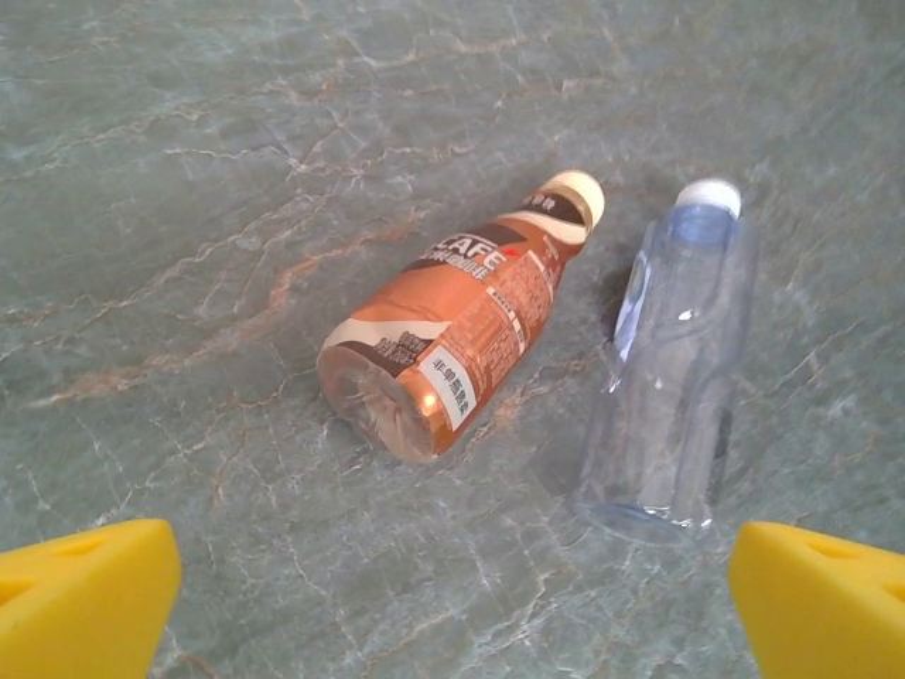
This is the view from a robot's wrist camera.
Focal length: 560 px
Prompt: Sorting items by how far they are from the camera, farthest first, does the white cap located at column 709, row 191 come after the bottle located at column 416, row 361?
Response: No

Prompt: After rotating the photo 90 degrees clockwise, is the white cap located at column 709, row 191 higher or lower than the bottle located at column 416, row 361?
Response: Lower

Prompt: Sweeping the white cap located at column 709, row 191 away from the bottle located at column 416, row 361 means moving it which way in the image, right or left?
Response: Right

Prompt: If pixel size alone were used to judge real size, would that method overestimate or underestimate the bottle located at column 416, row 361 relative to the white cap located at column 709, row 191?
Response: Overestimate

